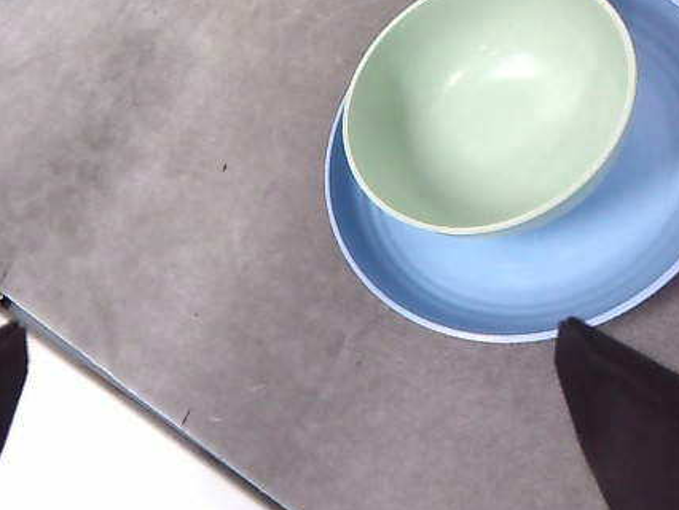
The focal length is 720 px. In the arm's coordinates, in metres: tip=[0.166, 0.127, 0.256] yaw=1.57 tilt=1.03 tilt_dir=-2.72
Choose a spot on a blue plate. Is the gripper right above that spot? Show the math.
Blue plate: pixel (592, 263)
Going straight down, the gripper lands at: (617, 491)
Gap right in the picture ≈ 0.011 m, ignoring height (the point only appears left of the landing spot because of the viewpoint)
Gap up in the picture ≈ 0.094 m
Picture right, in the arm's axes = (cos(yaw), sin(yaw)) = (cos(1.57), sin(1.57)) = (0.001, 1.000)
Picture up, in the arm's axes = (-sin(yaw), cos(yaw)) = (-1.000, 0.001)
Move = gap right × picture right + gap up × picture up = 0.011 × (0.001, 1.000) + 0.094 × (-1.000, 0.001) = (-0.094, 0.011) m
Target = tip + move = (0.166, 0.127) + (-0.094, 0.011) = (0.072, 0.138) m
Length of the move = √((-0.094)² + 0.011²) = 0.095 m
Lined up (within 0.02 m)? 0.095 ≥ 0.02, so no
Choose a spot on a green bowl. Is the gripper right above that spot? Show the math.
Green bowl: pixel (490, 99)
Going straight down, the gripper lands at: (617, 491)
Gap right in the picture ≈ -0.020 m
Gap up in the picture ≈ 0.193 m
Picture right, in the arm's axes = (cos(yaw), sin(yaw)) = (cos(1.57), sin(1.57)) = (0.001, 1.000)
Picture up, in the arm's axes = (-sin(yaw), cos(yaw)) = (-1.000, 0.001)
Move = gap right × picture right + gap up × picture up = -0.020 × (0.001, 1.000) + 0.193 × (-1.000, 0.001) = (-0.193, -0.020) m
Target = tip + move = (0.166, 0.127) + (-0.193, -0.020) = (-0.027, 0.107) m
Length of the move = √((-0.193)² + (-0.020)²) = 0.194 m
Lined up (within 0.02 m)? 0.194 ≥ 0.02, so no
